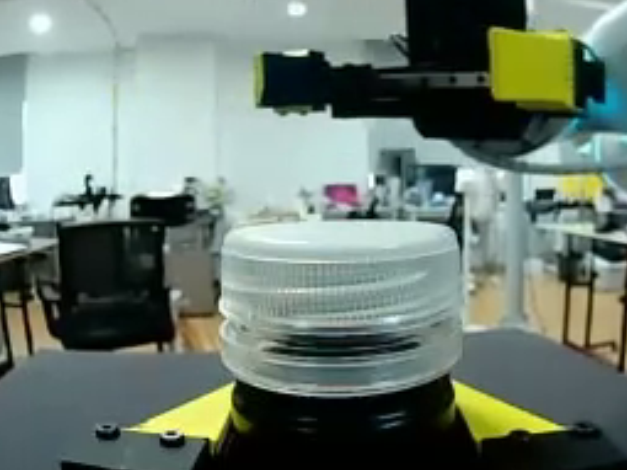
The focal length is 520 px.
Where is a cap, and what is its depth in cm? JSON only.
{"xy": [345, 306], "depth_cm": 8.3}
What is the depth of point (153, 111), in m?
4.30
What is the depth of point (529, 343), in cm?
68.4
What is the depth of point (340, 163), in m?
4.50
